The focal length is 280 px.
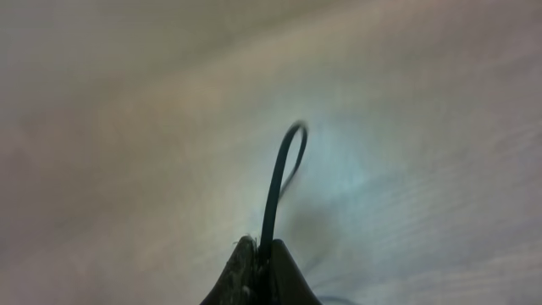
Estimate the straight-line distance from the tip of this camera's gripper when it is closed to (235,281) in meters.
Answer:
0.033

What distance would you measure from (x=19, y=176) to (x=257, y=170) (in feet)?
1.292

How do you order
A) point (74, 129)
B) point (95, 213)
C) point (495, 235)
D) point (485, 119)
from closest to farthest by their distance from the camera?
point (495, 235)
point (485, 119)
point (95, 213)
point (74, 129)

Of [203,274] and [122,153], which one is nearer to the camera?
[203,274]

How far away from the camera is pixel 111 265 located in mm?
380

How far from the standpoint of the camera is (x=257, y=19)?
0.409 metres

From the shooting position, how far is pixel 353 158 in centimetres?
35.8

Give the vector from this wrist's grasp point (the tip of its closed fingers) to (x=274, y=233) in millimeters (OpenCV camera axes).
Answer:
(8, 71, 258)

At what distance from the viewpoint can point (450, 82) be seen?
14.16 inches

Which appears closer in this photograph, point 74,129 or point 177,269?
point 177,269

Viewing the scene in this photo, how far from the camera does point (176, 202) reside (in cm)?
38.5

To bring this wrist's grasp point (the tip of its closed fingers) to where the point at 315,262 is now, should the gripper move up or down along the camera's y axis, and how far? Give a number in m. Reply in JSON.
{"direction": "down", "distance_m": 0.102}

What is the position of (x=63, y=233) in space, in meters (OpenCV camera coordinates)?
(-0.304, 0.122, 0.404)

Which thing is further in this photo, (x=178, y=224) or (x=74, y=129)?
(x=74, y=129)

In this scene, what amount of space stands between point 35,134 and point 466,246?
65.0 cm

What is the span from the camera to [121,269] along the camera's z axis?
37.6cm

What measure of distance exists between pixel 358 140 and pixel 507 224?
0.626 ft

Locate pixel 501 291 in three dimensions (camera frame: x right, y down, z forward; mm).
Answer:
(256, 154, 299)

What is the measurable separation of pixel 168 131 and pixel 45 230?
23.8cm

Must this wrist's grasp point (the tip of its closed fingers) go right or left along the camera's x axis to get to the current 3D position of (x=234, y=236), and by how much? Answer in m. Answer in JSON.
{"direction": "left", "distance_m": 0.045}

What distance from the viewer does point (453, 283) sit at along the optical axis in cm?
30.8

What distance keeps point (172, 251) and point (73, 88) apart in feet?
1.000

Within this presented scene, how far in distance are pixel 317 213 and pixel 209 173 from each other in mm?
157

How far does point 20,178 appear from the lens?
1.441 ft

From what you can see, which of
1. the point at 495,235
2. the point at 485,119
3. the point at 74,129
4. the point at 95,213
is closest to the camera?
the point at 495,235

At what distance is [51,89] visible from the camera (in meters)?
0.436

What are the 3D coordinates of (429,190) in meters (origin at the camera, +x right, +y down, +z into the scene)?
(0.197, 0.048, 0.334)
